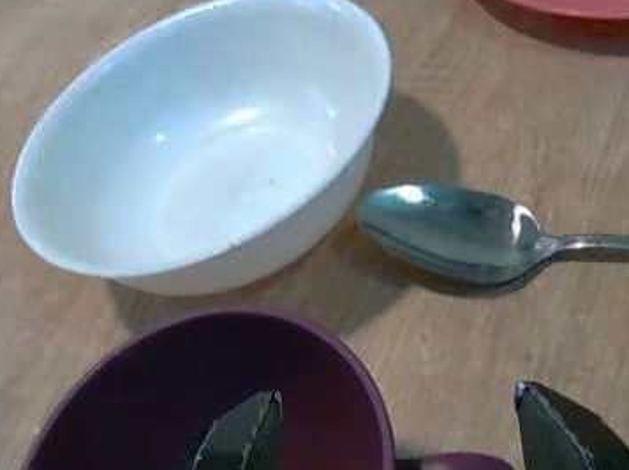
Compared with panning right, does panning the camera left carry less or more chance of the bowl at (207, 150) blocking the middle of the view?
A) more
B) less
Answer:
A
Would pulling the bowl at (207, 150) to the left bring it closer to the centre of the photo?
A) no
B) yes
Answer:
A
